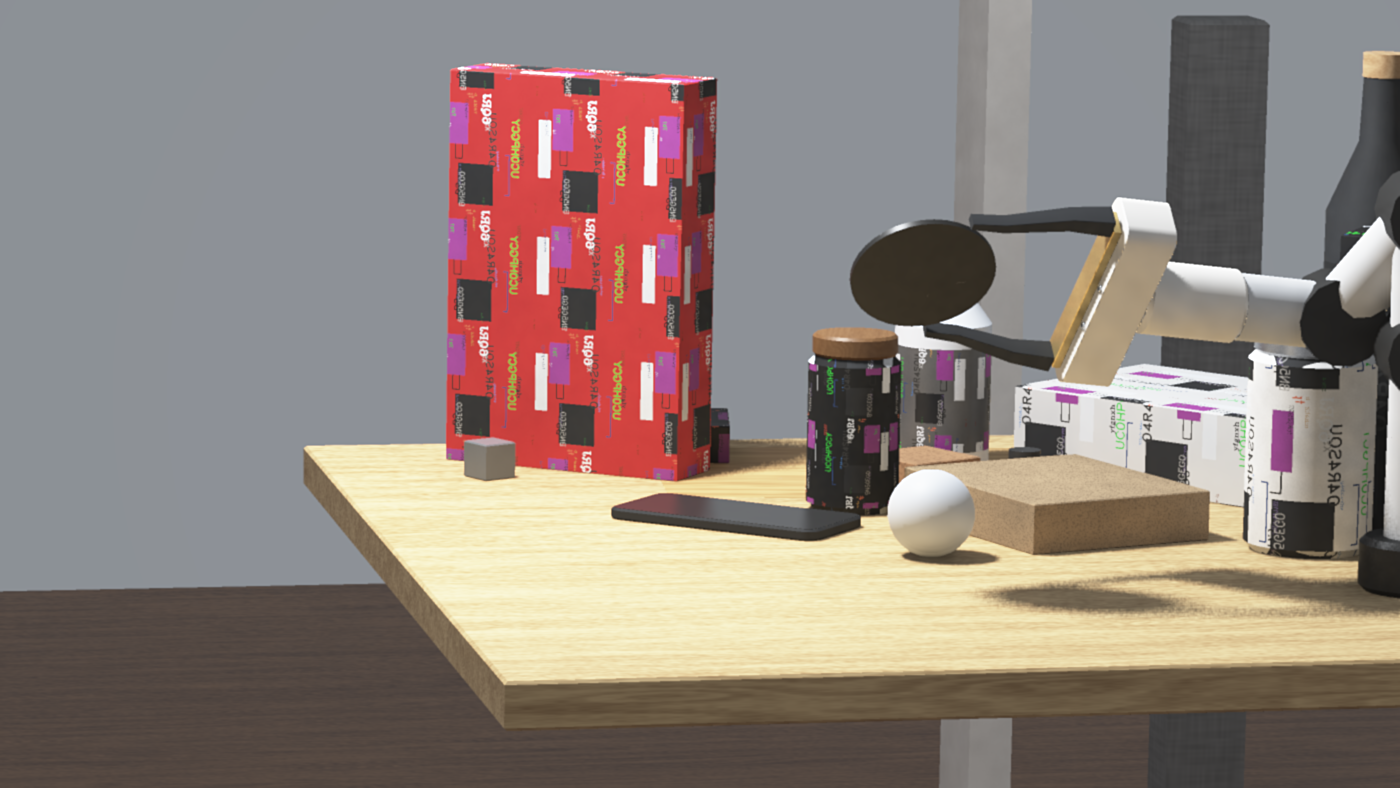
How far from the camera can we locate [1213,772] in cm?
524.2

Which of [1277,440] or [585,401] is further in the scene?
[585,401]

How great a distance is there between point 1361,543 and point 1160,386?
0.453 meters

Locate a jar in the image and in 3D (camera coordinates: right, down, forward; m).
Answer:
(1308,454), at (0.399, 0.040, 3.607)

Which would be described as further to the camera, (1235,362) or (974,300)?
(1235,362)

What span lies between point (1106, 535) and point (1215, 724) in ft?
5.320

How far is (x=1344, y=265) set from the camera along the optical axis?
3516 millimetres

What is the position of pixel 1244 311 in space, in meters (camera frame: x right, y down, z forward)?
(0.348, -0.053, 3.509)

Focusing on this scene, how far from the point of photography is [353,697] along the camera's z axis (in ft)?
24.824

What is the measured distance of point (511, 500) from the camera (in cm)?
379.0

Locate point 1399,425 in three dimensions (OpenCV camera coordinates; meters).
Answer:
(0.444, 0.020, 3.490)

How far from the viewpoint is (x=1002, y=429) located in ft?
17.633

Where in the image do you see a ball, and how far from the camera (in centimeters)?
(931, 513), 357.4 centimeters

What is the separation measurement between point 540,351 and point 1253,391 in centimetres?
55.5

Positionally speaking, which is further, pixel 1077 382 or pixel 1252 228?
pixel 1252 228

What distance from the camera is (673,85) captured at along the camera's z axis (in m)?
3.837

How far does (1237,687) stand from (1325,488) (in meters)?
0.364

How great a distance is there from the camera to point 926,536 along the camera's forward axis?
3.578 m

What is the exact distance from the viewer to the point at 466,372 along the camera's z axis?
3.936 m
